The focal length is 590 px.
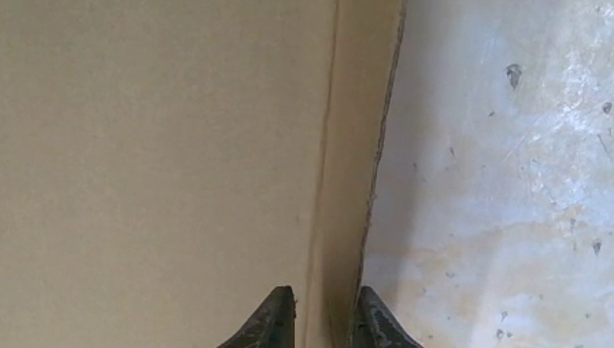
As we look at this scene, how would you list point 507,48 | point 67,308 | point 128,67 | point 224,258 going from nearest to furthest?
point 507,48, point 128,67, point 224,258, point 67,308

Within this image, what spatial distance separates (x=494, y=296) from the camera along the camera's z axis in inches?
7.05

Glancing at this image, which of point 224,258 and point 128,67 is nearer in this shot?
point 128,67

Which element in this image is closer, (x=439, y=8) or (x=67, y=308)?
(x=439, y=8)

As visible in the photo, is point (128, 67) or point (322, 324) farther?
point (322, 324)

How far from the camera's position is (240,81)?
16.7 cm

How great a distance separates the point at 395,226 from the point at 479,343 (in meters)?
0.050

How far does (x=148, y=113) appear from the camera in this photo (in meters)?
0.177

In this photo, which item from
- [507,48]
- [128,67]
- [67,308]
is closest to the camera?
[507,48]

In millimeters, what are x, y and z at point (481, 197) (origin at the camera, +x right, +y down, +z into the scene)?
(50, 7, 168)

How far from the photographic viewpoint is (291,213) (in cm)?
18.1

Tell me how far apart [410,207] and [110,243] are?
0.328 feet

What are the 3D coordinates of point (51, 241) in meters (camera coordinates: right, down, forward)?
(-0.086, 0.023, 0.204)

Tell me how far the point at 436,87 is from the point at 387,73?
0.045 ft

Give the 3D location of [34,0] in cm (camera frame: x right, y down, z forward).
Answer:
(-7.4, -4.7, 16.9)

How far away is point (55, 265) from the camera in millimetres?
208

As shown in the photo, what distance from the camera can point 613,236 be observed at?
6.42 inches

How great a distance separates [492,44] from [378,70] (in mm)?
30

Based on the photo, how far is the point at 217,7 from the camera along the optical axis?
16.0cm

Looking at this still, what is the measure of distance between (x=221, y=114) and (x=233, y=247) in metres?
0.044

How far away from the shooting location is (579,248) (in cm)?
16.7

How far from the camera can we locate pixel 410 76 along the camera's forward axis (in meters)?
0.159

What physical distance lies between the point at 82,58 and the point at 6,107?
0.032 meters
